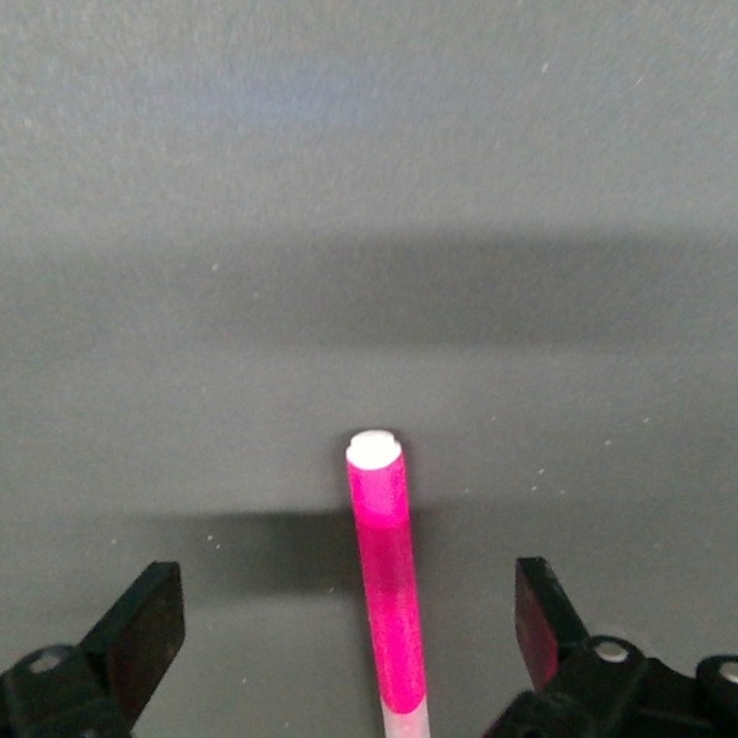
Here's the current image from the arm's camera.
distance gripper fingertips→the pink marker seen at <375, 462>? The pink marker seen at <375, 462> is 3.9 centimetres away.
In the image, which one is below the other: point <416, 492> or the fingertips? The fingertips appear below point <416, 492> in the image.
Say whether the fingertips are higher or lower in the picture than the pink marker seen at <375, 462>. The fingertips are lower in the picture.
